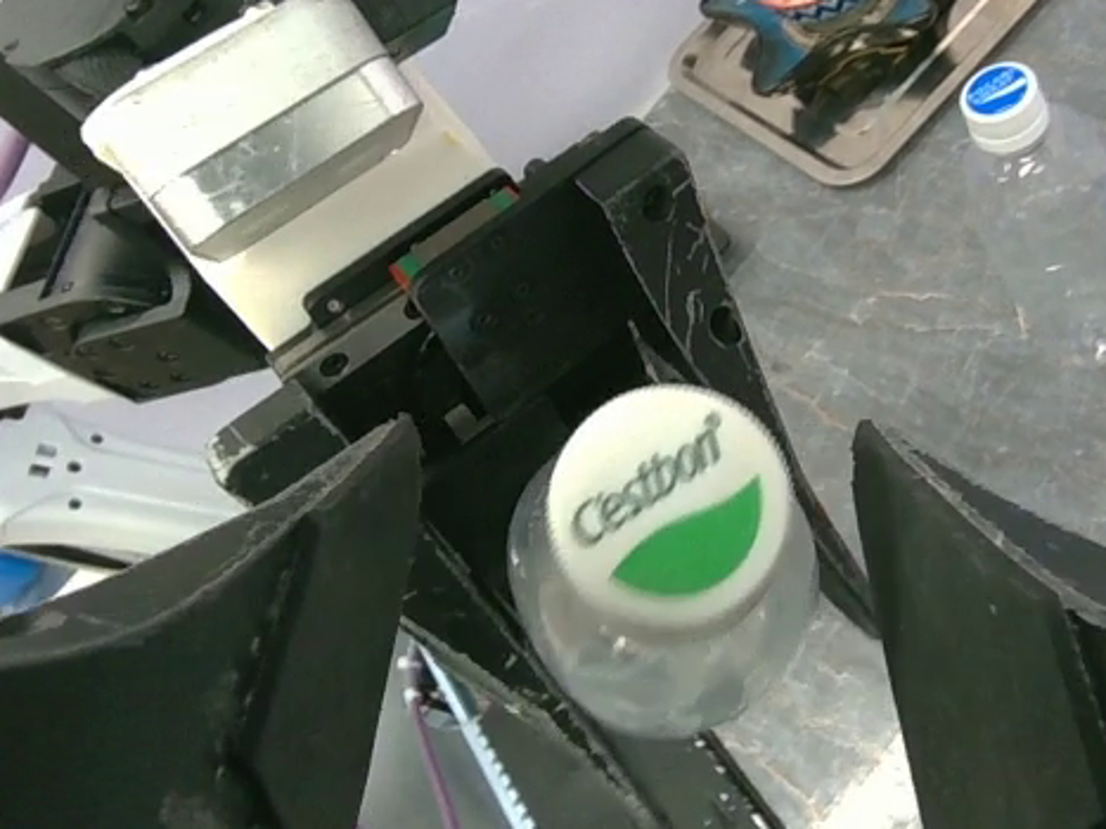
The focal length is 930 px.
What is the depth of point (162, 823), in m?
0.070
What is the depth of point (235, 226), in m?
0.141
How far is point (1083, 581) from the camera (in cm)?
8.4
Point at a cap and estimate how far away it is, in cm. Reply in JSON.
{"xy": [671, 512], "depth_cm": 12.1}
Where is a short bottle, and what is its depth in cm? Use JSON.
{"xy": [1045, 200], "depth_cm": 39.0}
